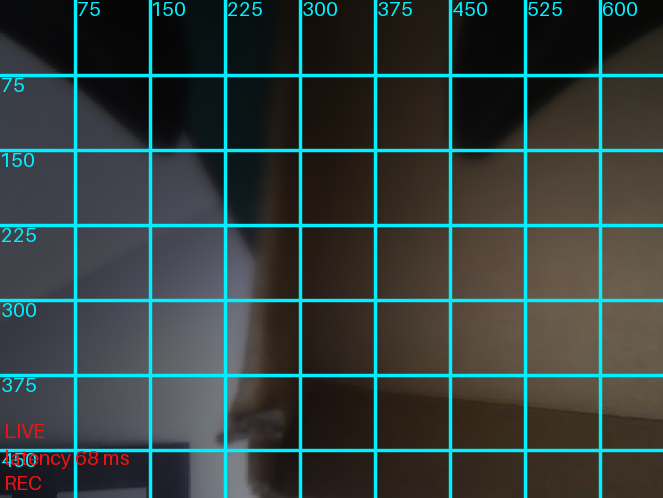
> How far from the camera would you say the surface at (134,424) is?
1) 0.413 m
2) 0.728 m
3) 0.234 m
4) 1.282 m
3
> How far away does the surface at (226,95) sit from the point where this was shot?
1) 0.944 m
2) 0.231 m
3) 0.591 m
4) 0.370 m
2
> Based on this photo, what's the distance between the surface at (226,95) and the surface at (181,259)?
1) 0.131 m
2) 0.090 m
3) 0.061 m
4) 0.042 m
3
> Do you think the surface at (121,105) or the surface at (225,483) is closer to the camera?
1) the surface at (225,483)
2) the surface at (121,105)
2
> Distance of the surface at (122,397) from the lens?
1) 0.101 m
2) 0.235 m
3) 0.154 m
2
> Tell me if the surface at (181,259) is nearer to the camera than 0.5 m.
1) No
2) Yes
2
